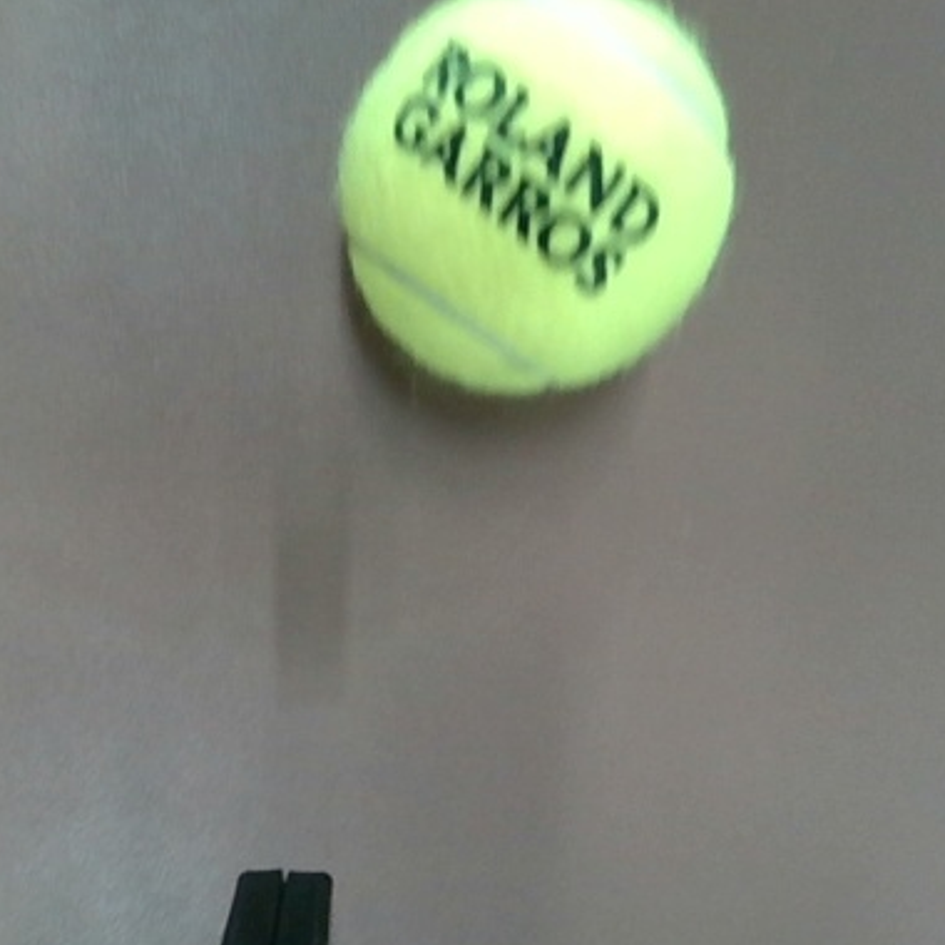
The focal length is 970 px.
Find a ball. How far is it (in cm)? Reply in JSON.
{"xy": [538, 182], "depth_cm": 14.4}
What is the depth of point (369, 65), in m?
0.193
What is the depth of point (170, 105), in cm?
19.0
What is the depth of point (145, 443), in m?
0.201
